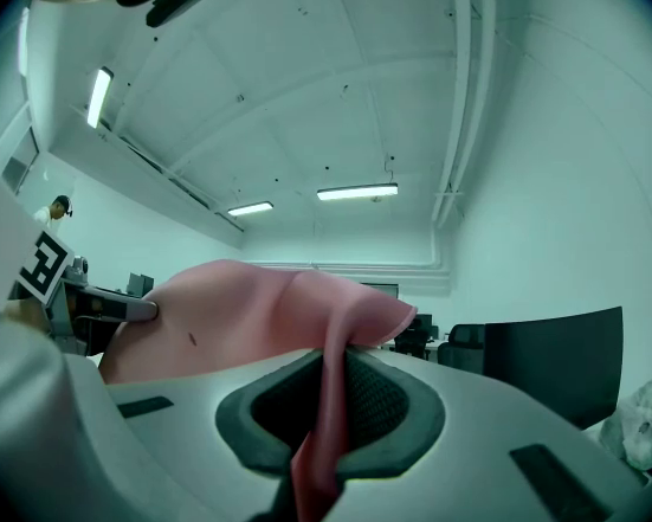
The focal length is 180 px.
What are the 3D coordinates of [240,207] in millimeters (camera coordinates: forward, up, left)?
(3222, 1017, 1653)

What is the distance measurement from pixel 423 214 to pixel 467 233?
4.275 feet

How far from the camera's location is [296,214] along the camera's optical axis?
4240 millimetres

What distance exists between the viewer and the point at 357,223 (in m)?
3.876

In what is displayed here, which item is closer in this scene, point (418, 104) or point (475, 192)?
point (418, 104)

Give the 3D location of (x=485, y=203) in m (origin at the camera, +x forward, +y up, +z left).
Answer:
(1.569, 0.672, -1.847)

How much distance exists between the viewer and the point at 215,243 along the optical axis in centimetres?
432.8

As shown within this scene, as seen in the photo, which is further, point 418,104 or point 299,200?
point 299,200

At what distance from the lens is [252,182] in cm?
336.8

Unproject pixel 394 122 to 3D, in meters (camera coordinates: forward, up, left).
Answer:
(1.770, 1.713, -0.824)

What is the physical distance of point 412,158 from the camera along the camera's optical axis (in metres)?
2.230

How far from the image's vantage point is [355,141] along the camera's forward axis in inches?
85.37

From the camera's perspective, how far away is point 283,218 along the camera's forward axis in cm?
448.1

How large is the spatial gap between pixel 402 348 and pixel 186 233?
4.892 metres

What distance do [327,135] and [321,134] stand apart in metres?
0.083

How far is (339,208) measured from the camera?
12.308 feet

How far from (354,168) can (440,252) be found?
2.237 m

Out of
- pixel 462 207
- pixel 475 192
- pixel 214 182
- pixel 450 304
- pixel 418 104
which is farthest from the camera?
pixel 214 182

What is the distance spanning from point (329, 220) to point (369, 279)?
1.675 m

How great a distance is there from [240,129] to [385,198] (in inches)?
105.98

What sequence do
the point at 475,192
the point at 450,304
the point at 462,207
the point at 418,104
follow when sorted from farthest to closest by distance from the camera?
the point at 450,304 > the point at 462,207 > the point at 475,192 > the point at 418,104

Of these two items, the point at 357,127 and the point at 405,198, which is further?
the point at 405,198

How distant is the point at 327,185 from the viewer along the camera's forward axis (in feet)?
10.464
